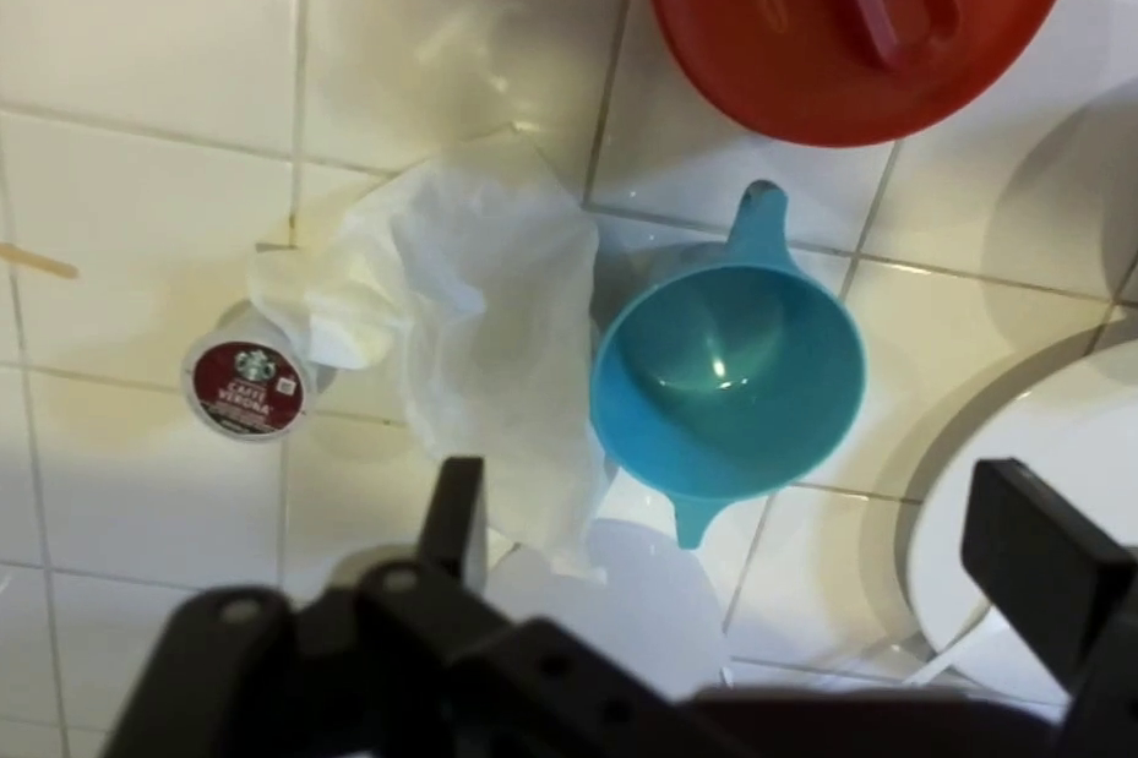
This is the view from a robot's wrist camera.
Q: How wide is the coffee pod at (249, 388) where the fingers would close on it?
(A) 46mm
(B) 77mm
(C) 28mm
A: A
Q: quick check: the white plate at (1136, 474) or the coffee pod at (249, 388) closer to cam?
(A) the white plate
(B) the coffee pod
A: B
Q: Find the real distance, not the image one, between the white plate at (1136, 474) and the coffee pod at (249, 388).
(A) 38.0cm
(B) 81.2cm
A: A
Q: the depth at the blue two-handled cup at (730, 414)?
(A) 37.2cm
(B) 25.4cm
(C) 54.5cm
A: A
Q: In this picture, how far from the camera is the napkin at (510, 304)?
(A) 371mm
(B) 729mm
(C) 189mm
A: A
